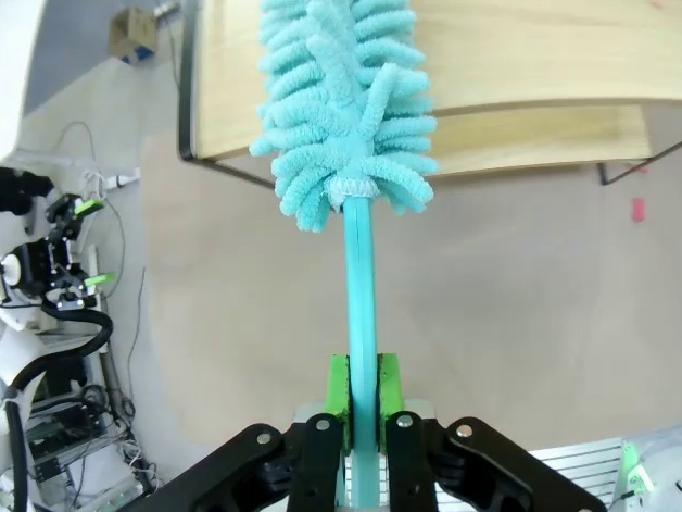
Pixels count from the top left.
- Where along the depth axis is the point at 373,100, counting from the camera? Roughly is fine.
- 12cm
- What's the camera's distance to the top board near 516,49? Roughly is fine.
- 19cm
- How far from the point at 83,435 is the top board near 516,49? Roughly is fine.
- 232cm
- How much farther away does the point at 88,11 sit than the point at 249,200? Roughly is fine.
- 135cm
